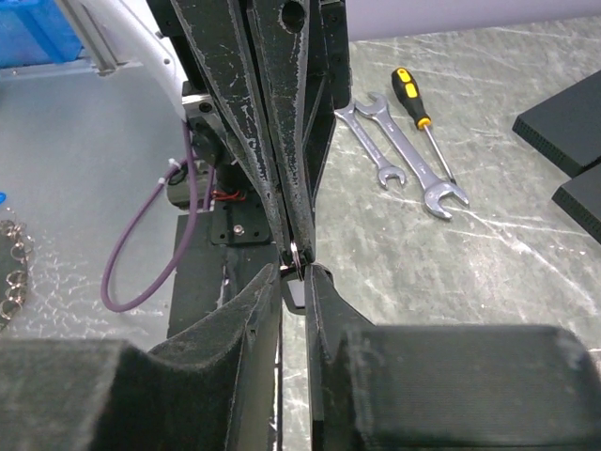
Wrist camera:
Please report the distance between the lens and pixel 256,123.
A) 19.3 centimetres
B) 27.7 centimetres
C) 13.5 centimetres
C
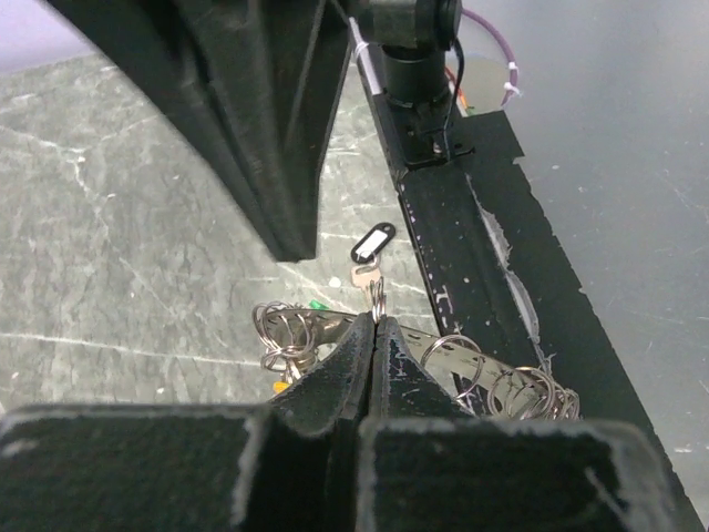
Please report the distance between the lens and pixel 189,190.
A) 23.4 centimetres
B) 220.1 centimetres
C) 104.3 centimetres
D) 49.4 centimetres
D
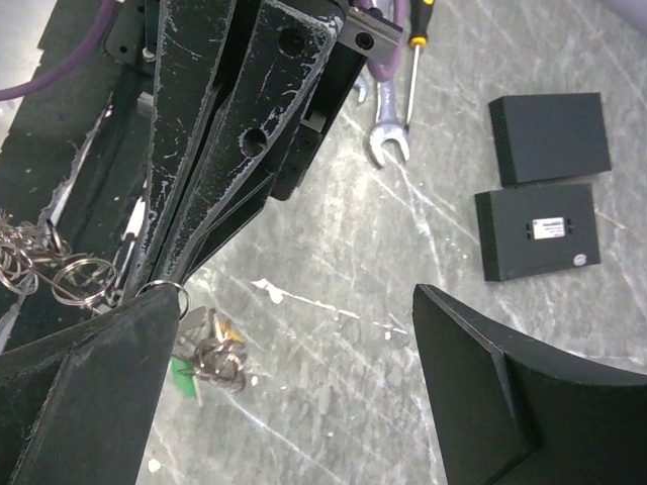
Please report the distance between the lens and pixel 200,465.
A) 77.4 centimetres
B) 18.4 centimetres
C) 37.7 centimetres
C
